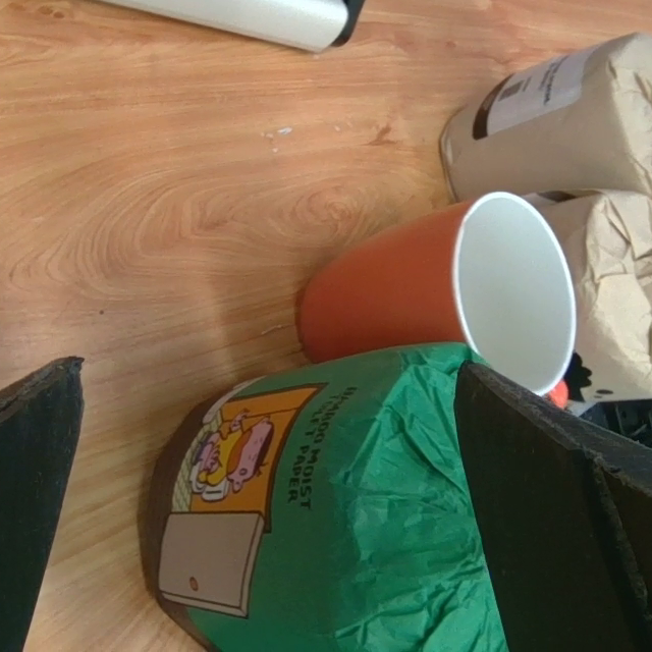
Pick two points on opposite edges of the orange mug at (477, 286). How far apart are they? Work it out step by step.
Physical span ≈ 10.8 cm
Endpoints: (328, 265), (574, 301)
Span in the image = √((574 - 328)² + (301 - 265)²) = 249 px
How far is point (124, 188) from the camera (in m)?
0.28
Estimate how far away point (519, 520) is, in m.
0.11
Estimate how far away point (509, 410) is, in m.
0.12
